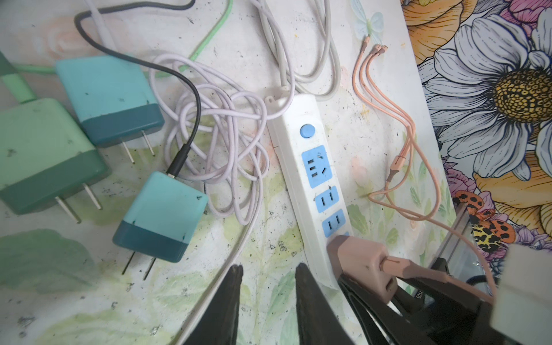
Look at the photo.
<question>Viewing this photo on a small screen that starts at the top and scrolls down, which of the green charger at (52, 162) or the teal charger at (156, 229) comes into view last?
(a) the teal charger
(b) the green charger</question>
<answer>(a)</answer>
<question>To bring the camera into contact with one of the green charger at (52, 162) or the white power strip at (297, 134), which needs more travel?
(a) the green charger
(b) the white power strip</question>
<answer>(b)</answer>
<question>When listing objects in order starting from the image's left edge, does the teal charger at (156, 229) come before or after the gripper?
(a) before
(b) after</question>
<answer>(a)</answer>
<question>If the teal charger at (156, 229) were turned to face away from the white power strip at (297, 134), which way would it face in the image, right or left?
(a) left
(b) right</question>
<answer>(a)</answer>
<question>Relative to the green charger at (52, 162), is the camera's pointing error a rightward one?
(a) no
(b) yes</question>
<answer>(b)</answer>
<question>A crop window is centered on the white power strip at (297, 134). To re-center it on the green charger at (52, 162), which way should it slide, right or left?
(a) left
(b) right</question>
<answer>(a)</answer>
